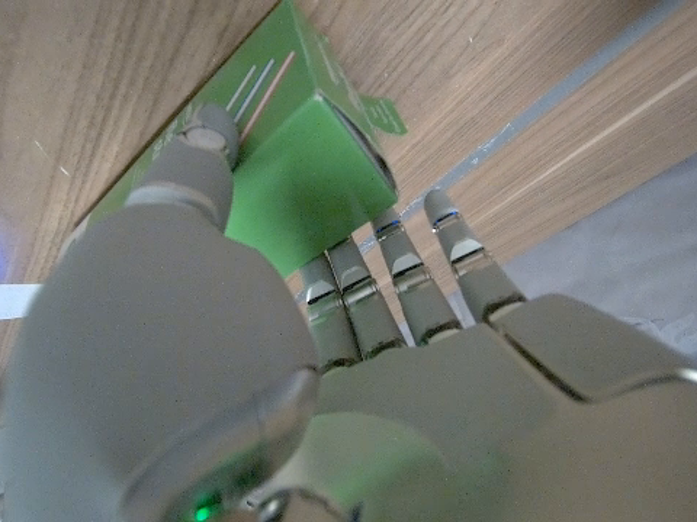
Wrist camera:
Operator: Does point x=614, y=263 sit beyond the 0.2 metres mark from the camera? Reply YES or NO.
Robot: YES
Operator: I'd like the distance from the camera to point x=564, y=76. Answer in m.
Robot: approx. 0.236 metres
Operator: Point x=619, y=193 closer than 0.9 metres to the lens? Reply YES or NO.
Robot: YES
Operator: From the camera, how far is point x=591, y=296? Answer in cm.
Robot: approx. 41.5 centimetres
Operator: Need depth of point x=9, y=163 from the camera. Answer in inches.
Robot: approx. 6.8 inches
